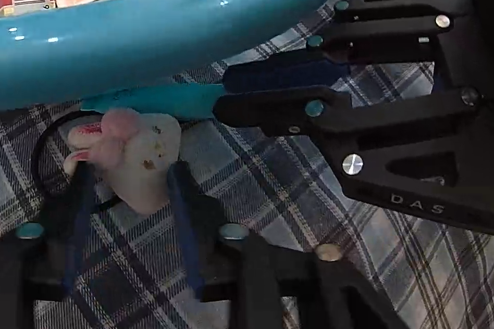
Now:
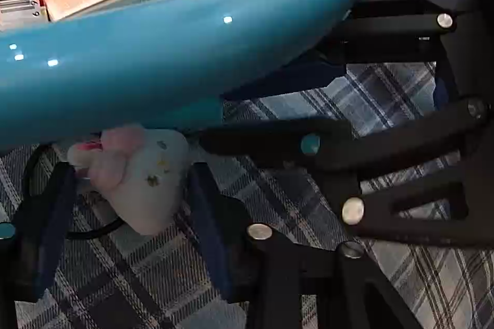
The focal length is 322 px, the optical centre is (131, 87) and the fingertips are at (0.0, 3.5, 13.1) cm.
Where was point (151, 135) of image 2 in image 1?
[146, 120]
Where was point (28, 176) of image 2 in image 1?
[37, 157]
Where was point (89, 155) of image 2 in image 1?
[89, 138]
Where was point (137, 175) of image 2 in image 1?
[133, 159]
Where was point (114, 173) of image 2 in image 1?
[112, 156]
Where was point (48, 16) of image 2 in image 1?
[57, 8]
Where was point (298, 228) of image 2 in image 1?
[288, 212]
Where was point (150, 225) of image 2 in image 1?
[146, 206]
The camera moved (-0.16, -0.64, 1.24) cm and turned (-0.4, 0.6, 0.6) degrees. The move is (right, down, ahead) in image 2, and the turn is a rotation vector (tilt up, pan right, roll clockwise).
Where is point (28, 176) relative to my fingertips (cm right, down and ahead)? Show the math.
Match in image 1: (37, 157)
Lens distortion: too large to triangulate
Depth by eye: about 13.3 cm
Right of the camera: about -4.5 cm
Down from the camera: about 3.9 cm
From the fingertips = (right, down, depth) - fingertips = (-4.5, 3.9, 13.3) - (0.0, 3.5, 13.1) = (-4.5, 0.4, 0.2) cm
Would the fingertips close on that exact spot? maybe
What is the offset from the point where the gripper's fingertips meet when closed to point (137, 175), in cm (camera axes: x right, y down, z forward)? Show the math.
Match in image 1: (133, 159)
Lens distortion: too large to triangulate
Depth by eye: about 11.3 cm
Right of the camera = (x - centre x) * depth / focal length = (137 - 131) * 11.3 / 322 = 0.2 cm
Down from the camera = (y - centre y) * depth / focal length = (175 - 87) * 11.3 / 322 = 3.1 cm
From the fingertips = (right, down, depth) - fingertips = (0.2, 3.1, 11.3) - (0.0, 3.5, 13.1) = (0.2, -0.4, -1.8) cm
Would the fingertips close on that exact spot? yes
